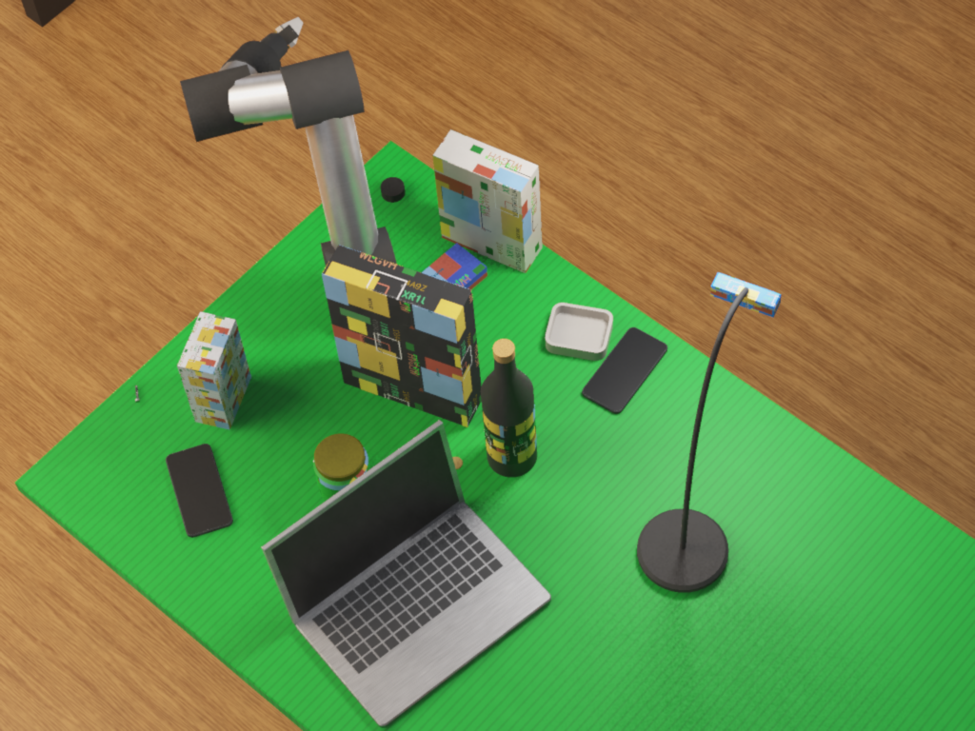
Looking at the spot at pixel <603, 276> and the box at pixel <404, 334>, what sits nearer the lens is the box at pixel <404, 334>.
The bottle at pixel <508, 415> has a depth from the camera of 3.0 meters.
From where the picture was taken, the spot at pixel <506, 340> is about 3.0 meters away.
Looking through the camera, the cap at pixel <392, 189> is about 3.5 meters away.
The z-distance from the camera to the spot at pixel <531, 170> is 3.2 meters.
